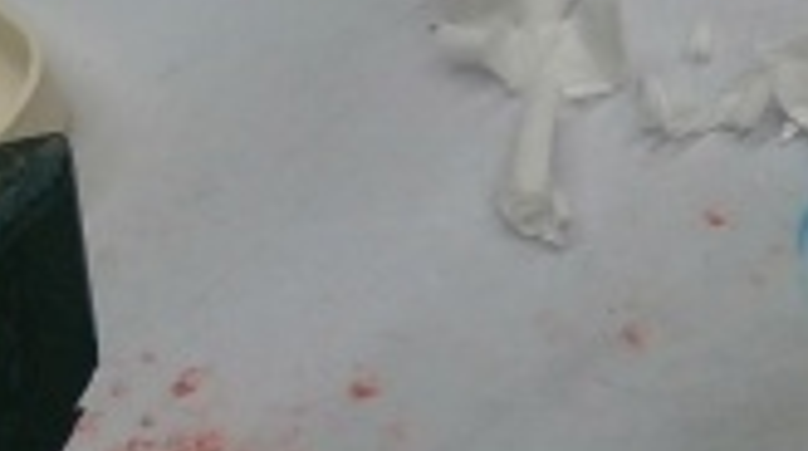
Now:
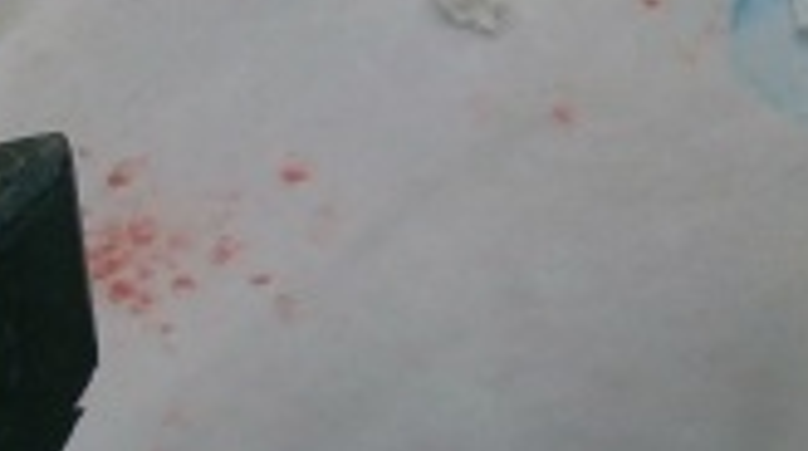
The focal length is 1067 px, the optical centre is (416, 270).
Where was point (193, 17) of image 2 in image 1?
[258, 218]
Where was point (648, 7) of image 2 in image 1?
[714, 225]
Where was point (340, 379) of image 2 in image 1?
out of view
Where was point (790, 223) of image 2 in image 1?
out of view
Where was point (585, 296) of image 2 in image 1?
out of view
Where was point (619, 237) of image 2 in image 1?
out of view
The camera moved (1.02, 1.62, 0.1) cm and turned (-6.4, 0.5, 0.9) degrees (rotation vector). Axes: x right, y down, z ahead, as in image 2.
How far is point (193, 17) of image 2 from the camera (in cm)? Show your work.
In image 1: (258, 218)
Lens distortion: small
Without the rotation = (258, 218) rotated by (6.4, -0.5, -0.9) degrees = (245, 100)
Disparity in y = 100 − 17 = 83 px
Pixels from centre = 100 − 270 = -170 px
Depth = (focal length × move down − pixels from centre × move ahead) ÷ disparity = (1067 × 1.62 − (-170) × 0.1) ÷ 83 = (1728.54 − (-17)) ÷ 83 = 1745.54 ÷ 83 = 21.0 cm
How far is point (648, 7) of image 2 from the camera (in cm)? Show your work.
In image 1: (714, 225)
Lens distortion: small
Without the rotation = (714, 225) rotated by (6.4, -0.5, -0.9) degrees = (706, 100)
Disparity in y = 100 − 7 = 93 px
Pixels from centre = 100 − 270 = -170 px
Depth = (focal length × move down − pixels from centre × move ahead) ÷ disparity = (1067 × 1.62 − (-170) × 0.1) ÷ 93 = (1728.54 − (-17)) ÷ 93 = 1745.54 ÷ 93 = 18.8 cm
